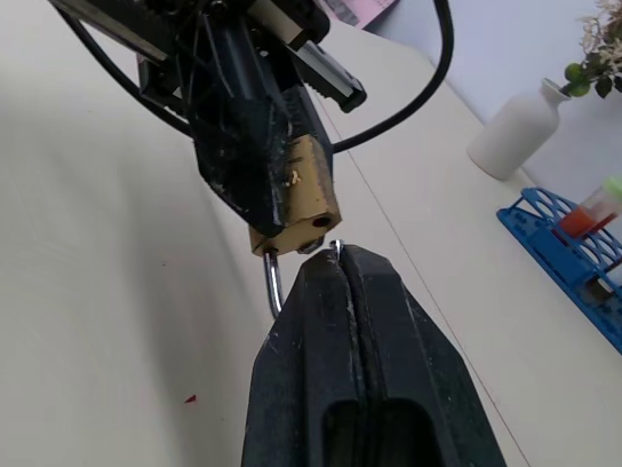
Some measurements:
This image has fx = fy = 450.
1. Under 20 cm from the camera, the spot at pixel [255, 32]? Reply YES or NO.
YES
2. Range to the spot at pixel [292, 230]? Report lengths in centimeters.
The spot at pixel [292, 230] is at a depth of 10.7 cm.
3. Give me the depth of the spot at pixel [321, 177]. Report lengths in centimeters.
From the look of it, the spot at pixel [321, 177] is 11.0 cm from the camera.
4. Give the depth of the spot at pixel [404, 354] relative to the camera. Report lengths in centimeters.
The spot at pixel [404, 354] appears at a camera distance of 6.4 cm.
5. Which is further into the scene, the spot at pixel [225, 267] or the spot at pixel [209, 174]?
Between the spot at pixel [209, 174] and the spot at pixel [225, 267], the one that lies farther from the camera is the spot at pixel [225, 267].
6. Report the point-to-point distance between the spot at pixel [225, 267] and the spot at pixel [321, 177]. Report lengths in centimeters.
The spot at pixel [225, 267] and the spot at pixel [321, 177] sit about 19.8 cm from each other.
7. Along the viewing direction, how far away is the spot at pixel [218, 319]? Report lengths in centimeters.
In this image, the depth of the spot at pixel [218, 319] is roughly 26.7 cm.
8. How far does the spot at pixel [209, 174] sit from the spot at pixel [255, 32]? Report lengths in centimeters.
The spot at pixel [255, 32] and the spot at pixel [209, 174] sit about 5.6 cm from each other.
